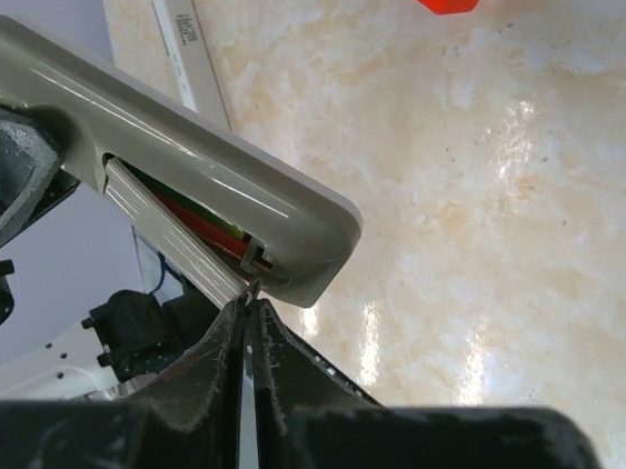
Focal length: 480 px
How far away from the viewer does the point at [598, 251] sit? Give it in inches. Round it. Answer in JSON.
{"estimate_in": 9}
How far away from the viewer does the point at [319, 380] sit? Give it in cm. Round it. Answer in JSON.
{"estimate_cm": 8}
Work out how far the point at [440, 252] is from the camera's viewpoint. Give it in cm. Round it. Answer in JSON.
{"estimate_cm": 29}
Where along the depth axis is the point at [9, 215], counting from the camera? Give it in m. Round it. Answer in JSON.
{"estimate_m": 0.16}
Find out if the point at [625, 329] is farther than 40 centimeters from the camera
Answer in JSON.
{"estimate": false}
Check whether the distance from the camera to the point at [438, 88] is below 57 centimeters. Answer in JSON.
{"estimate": true}
